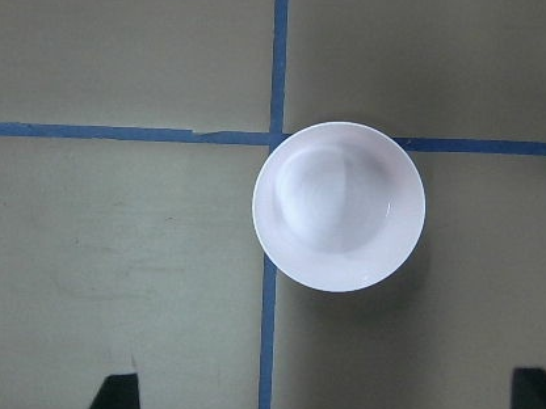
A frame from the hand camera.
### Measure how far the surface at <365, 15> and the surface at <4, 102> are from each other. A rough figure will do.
28 centimeters

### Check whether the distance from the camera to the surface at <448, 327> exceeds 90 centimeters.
No

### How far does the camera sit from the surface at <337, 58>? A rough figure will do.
45 centimeters

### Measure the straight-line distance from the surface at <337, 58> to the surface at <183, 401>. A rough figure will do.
30 centimeters

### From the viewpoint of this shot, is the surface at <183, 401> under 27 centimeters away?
No

